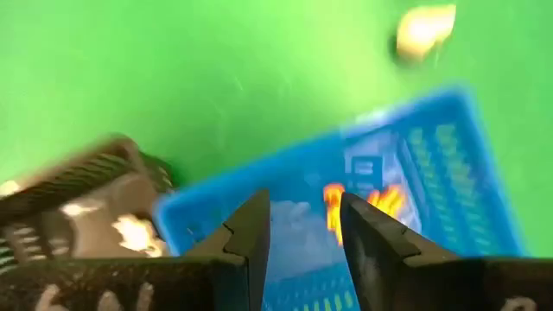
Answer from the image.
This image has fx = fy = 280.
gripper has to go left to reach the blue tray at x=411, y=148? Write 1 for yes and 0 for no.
0
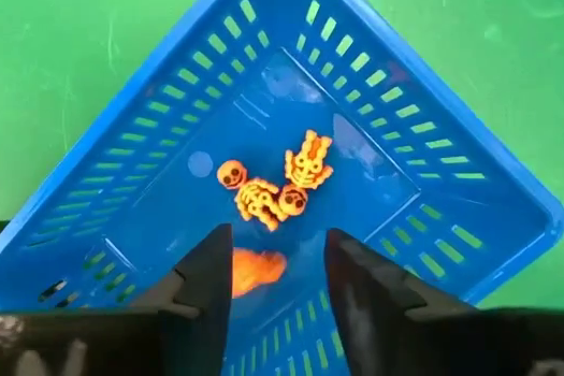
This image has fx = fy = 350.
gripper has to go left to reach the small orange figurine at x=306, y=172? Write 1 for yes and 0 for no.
0
